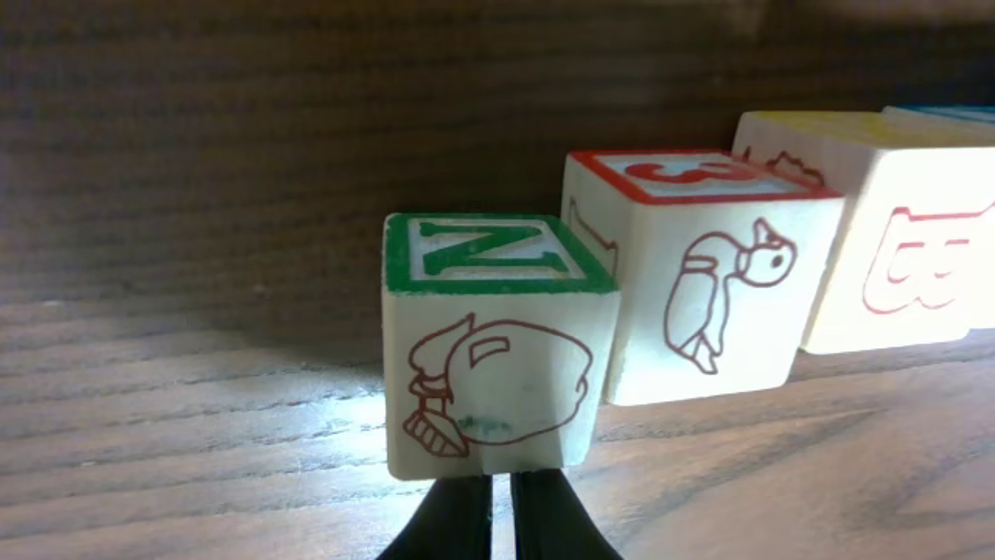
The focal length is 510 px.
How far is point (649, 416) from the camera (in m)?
0.118
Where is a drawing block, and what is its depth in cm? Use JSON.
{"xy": [910, 173], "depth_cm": 6.4}
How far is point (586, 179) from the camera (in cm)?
7.6
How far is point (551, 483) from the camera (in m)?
0.071
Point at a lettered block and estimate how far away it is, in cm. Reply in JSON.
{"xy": [499, 290], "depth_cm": 6.0}
